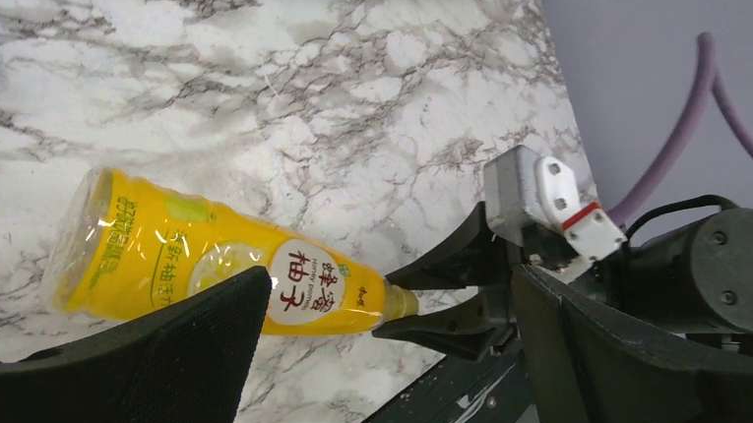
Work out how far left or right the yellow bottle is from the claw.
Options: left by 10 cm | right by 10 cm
left by 10 cm
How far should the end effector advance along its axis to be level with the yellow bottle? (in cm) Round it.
3 cm
